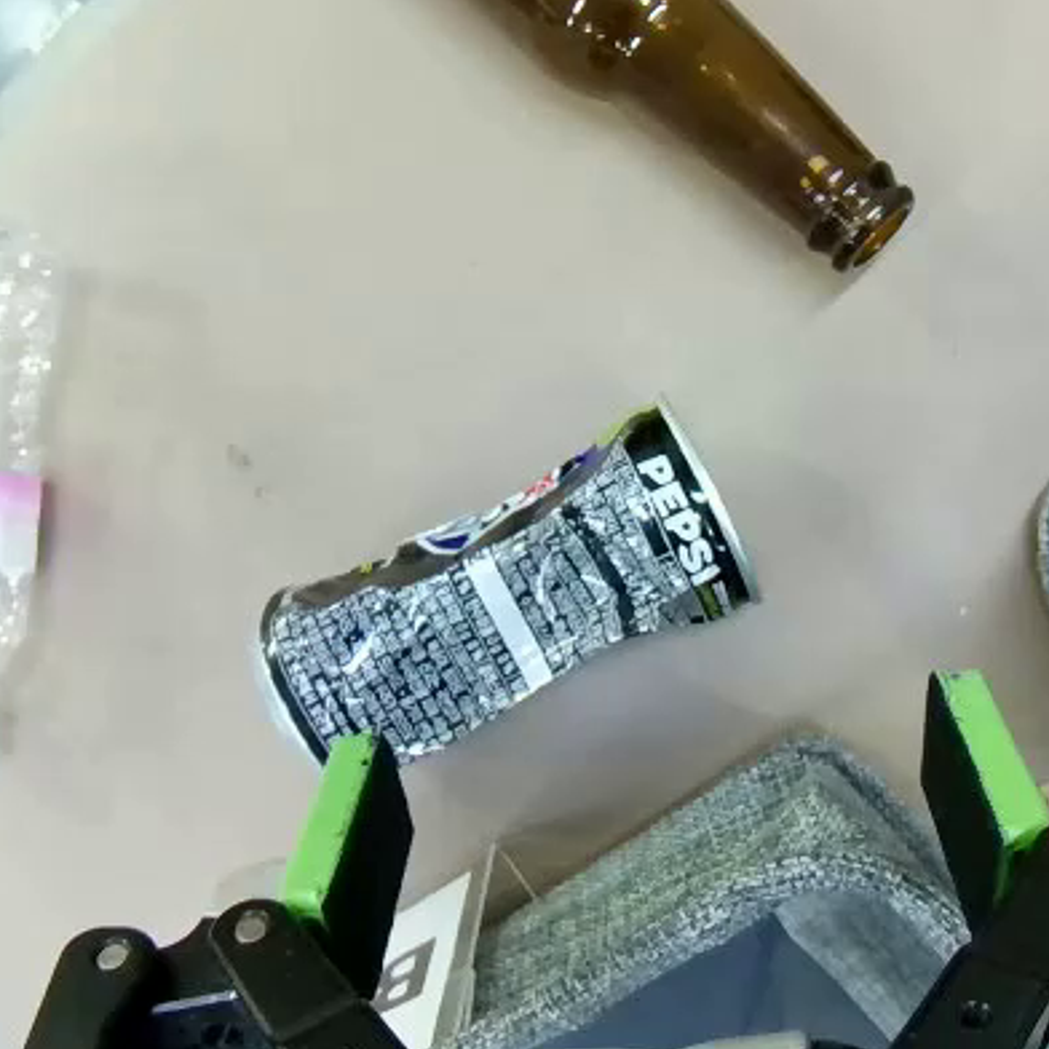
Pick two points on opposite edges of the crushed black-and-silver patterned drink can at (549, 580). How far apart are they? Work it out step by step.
Physical span ≈ 10.3 cm
Opposite edges: (288, 711), (719, 496)
Apparent span = √((719 − 288)² + (711 − 496)²) = 482 px
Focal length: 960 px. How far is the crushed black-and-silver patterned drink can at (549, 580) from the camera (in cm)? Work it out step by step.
Depth = focal length × physical span / apparent span = 960 × 10.3 / 482 = 20.5 cm
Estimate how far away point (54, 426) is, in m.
0.283
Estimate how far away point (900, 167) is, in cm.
23.4
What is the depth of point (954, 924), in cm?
13.3
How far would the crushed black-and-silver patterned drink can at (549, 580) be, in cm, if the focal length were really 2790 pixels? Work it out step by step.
Depth = focal length × physical span / apparent span = 2790 × 10.3 / 482 = 59.6 cm
